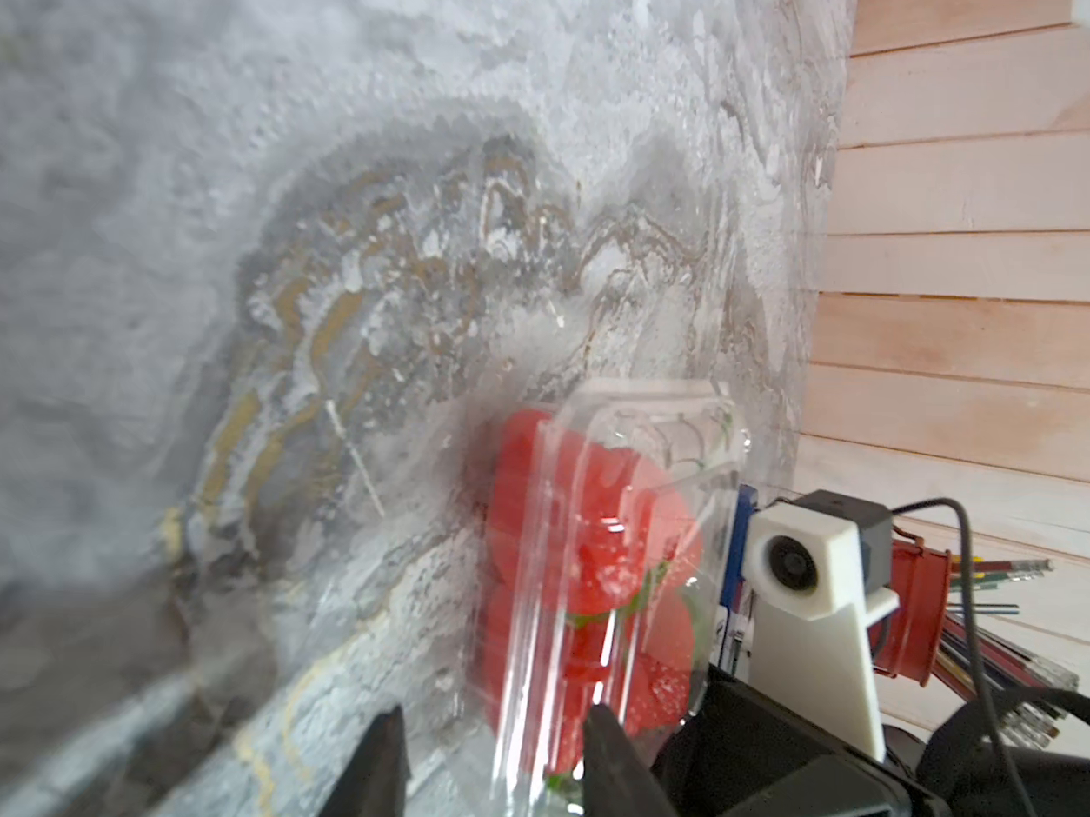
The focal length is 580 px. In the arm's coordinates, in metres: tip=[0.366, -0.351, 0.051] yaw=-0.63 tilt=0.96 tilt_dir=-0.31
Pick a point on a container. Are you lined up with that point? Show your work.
Container: pixel (621, 596)
Where the gripper would land if lowered straight down: (361, 657)
Gap right in the picture ≈ 0.053 m
Gap up in the picture ≈ -0.002 m
Picture right, in the arm's axes = (cos(yaw), sin(yaw)) = (cos(-0.63), sin(-0.63)) = (0.808, -0.589)
Picture up, in the arm's axes = (-sin(yaw), cos(yaw)) = (0.589, 0.808)
Move = gap right × picture right + gap up × picture up = 0.053 × (0.808, -0.589) + (-0.002) × (0.589, 0.808) = (0.042, -0.033) m
New position = tip + move = (0.366, -0.351) + (0.042, -0.033) = (0.408, -0.384) m
Length of the move = √(0.042² + (-0.033)²) = 0.053 m
Lined up (within 0.02 m)? 0.053 ≥ 0.02, so no
